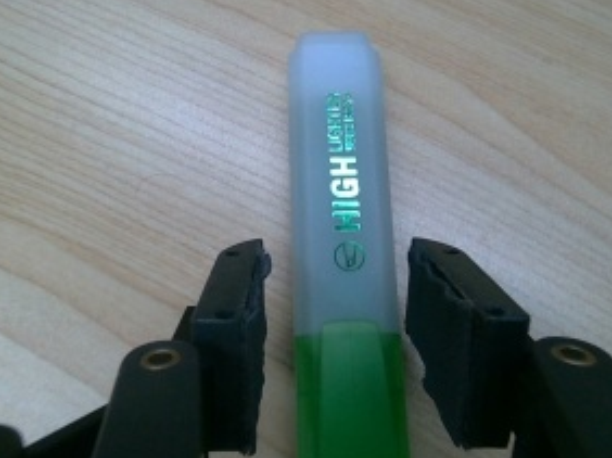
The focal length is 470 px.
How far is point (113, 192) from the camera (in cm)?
12.8
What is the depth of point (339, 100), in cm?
12.0
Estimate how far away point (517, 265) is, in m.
0.124
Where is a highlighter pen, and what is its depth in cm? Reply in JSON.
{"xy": [352, 439], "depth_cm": 8.0}
